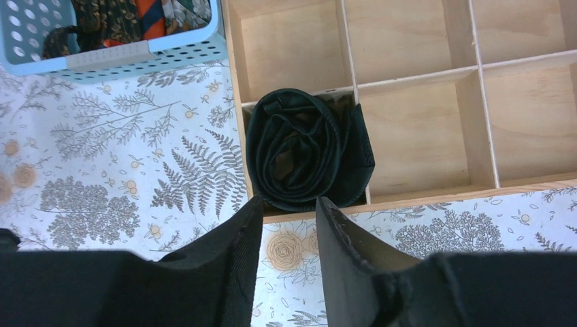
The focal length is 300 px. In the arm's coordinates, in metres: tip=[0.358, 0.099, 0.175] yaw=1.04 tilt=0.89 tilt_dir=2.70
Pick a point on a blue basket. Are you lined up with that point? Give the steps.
Blue basket: at (30, 17)
Going straight down, the gripper lands at: (305, 188)
Gap right in the picture ≈ -0.274 m
Gap up in the picture ≈ 0.170 m
Picture right, in the arm's axes = (cos(yaw), sin(yaw)) = (cos(1.04), sin(1.04)) = (0.506, 0.862)
Picture up, in the arm's axes = (-sin(yaw), cos(yaw)) = (-0.862, 0.506)
Move = gap right × picture right + gap up × picture up = -0.274 × (0.506, 0.862) + 0.170 × (-0.862, 0.506) = (-0.285, -0.150) m
New position = tip + move = (0.358, 0.099) + (-0.285, -0.150) = (0.073, -0.051) m
Distance to move = √((-0.285)² + (-0.150)²) = 0.322 m
Lined up (within 0.02 m)? 0.322 ≥ 0.02, so no
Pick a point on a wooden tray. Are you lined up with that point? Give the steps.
Wooden tray: at (446, 54)
Going straight down, the gripper lands at: (305, 188)
Gap right in the picture ≈ 0.142 m
Gap up in the picture ≈ 0.135 m
Picture right, in the arm's axes = (cos(yaw), sin(yaw)) = (cos(1.04), sin(1.04)) = (0.506, 0.862)
Picture up, in the arm's axes = (-sin(yaw), cos(yaw)) = (-0.862, 0.506)
Move = gap right × picture right + gap up × picture up = 0.142 × (0.506, 0.862) + 0.135 × (-0.862, 0.506) = (-0.045, 0.191) m
New position = tip + move = (0.358, 0.099) + (-0.045, 0.191) = (0.313, 0.290) m
Distance to move = √((-0.045)² + 0.191²) = 0.196 m
Lined up (within 0.02 m)? 0.196 ≥ 0.02, so no
